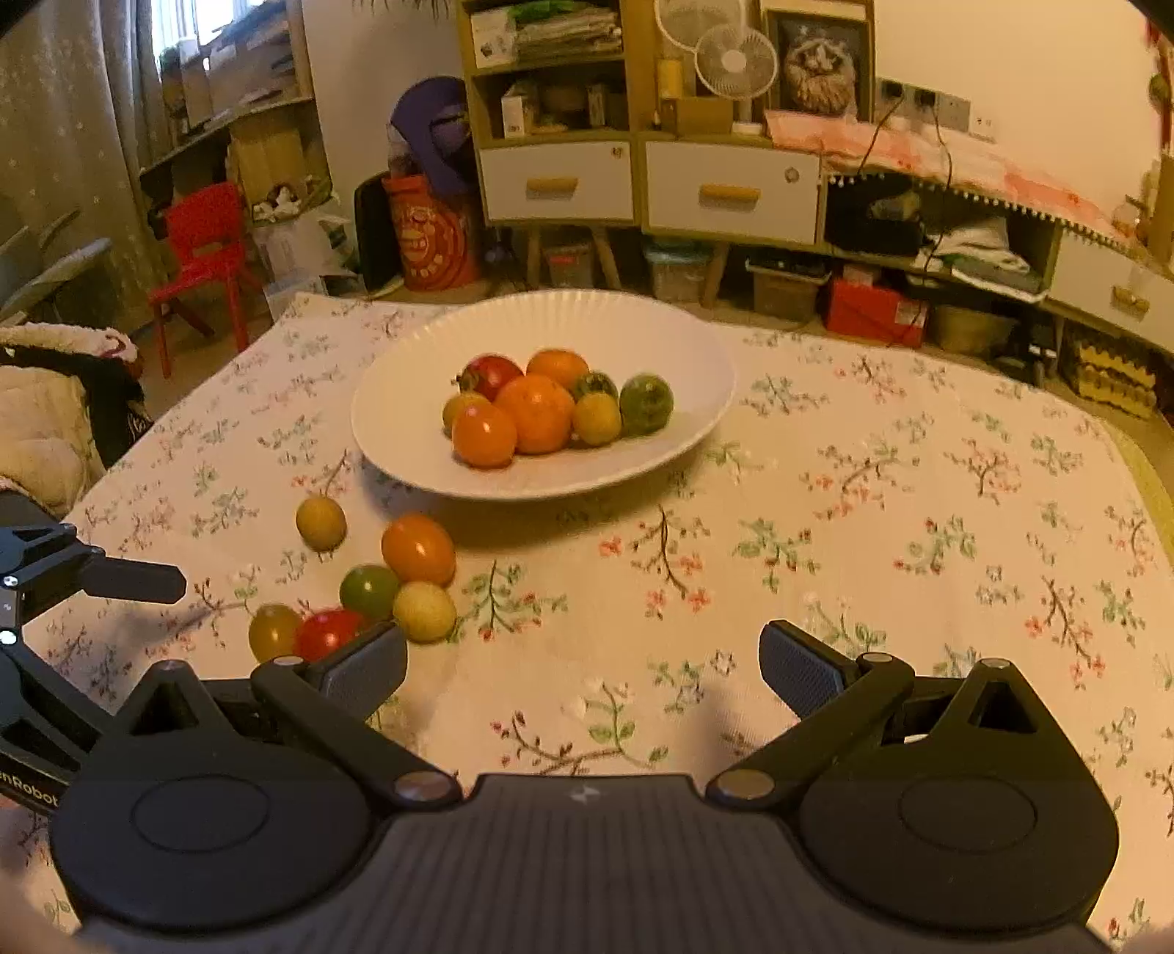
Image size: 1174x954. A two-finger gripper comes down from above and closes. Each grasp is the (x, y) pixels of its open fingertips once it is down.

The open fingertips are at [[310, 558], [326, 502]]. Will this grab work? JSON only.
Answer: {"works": true}

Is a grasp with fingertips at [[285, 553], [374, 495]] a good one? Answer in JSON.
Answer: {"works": false, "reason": "blocked"}

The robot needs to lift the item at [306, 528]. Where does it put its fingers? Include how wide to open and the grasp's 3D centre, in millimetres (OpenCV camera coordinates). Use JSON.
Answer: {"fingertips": [[288, 536], [357, 505]], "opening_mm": 43, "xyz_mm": [-139, 11, 268]}

